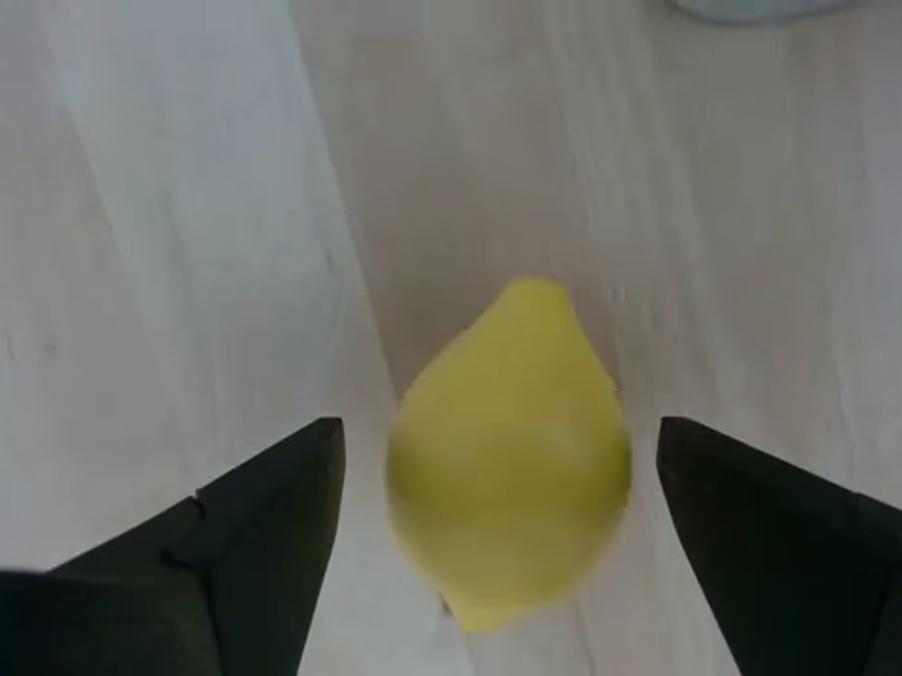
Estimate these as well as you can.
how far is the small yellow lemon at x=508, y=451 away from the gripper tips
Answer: roughly 1.7 cm
